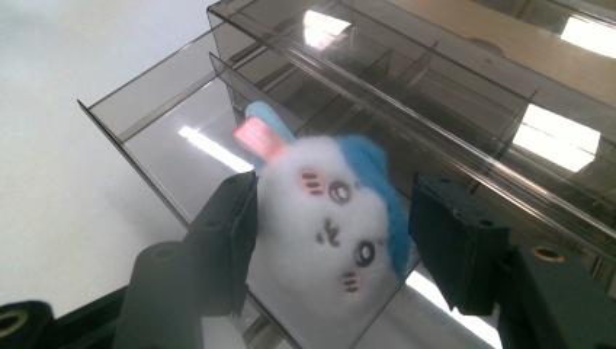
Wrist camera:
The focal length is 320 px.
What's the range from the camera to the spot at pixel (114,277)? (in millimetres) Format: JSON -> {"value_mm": 193}
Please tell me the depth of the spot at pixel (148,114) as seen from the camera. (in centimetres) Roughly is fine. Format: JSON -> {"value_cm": 16}
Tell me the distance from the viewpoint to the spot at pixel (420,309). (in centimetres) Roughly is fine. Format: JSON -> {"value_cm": 18}
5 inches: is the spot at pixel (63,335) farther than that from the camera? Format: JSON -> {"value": false}
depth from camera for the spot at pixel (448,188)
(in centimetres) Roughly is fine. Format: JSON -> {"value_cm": 9}
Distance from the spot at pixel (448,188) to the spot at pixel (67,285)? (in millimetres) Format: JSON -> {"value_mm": 222}
